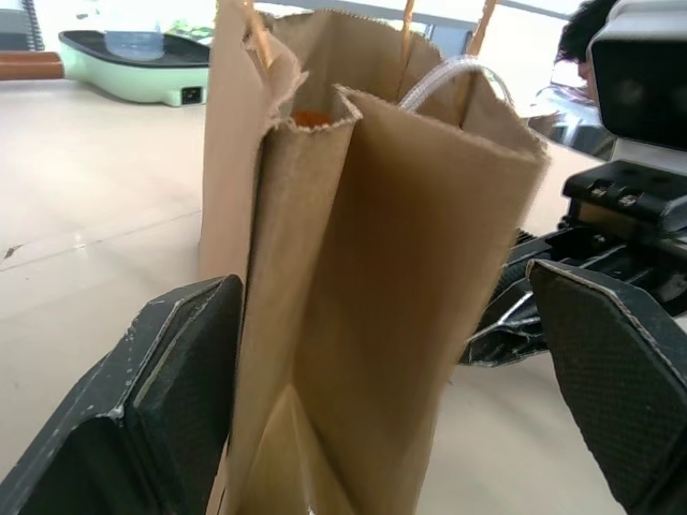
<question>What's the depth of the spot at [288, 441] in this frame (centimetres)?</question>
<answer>13.6 centimetres.</answer>
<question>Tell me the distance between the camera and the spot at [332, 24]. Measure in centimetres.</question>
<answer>17.5 centimetres.</answer>
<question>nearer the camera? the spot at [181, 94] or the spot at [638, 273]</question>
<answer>The spot at [638, 273].</answer>
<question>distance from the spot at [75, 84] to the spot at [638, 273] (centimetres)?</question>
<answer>57.1 centimetres.</answer>
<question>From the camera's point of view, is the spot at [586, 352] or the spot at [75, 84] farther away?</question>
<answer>The spot at [75, 84].</answer>
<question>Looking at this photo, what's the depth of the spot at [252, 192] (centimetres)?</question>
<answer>6.7 centimetres.</answer>
